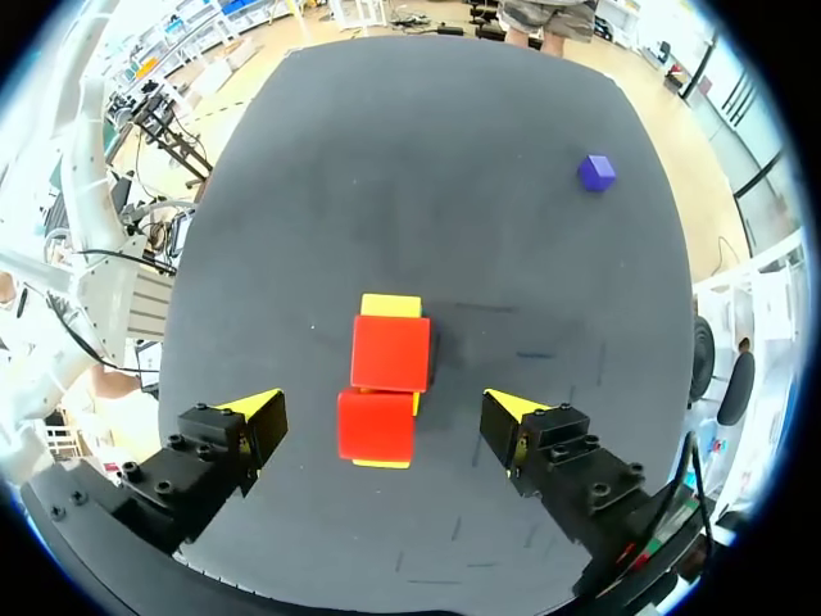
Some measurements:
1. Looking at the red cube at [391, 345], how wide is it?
3.0 cm
